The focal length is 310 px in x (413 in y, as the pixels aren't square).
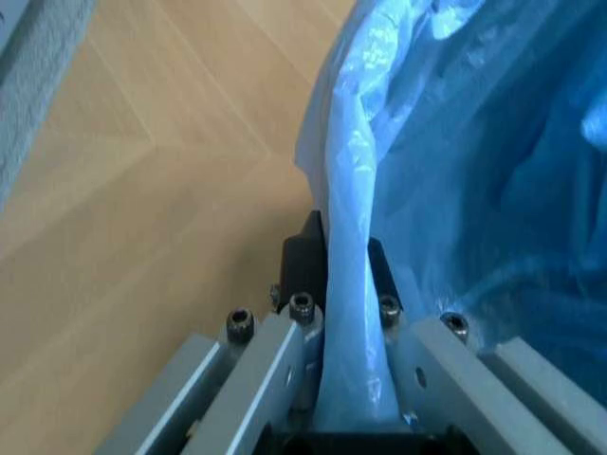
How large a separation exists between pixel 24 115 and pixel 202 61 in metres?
0.31

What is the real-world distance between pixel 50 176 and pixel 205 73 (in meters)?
0.29

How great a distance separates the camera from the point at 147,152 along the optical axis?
52.2 centimetres

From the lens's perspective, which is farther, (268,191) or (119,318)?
(268,191)

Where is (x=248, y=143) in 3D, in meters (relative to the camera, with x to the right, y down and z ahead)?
(-0.093, -0.113, 0.540)

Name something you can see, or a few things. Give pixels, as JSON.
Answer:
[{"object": "crinkled light-blue bag", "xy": [465, 181]}]

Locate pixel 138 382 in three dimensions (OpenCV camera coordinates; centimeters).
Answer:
(-20.9, 14.8, 39.2)

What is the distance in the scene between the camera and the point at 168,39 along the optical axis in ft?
2.04

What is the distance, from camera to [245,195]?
0.50 m

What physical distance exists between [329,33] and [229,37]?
0.21 metres

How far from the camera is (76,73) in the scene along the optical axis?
0.57 meters

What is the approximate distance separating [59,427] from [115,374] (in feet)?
0.23

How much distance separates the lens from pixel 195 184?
504 mm

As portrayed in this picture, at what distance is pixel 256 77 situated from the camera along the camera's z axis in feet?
1.96

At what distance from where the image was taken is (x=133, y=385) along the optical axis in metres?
0.39

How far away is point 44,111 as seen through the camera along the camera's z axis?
0.54 m

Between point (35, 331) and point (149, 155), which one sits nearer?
point (35, 331)
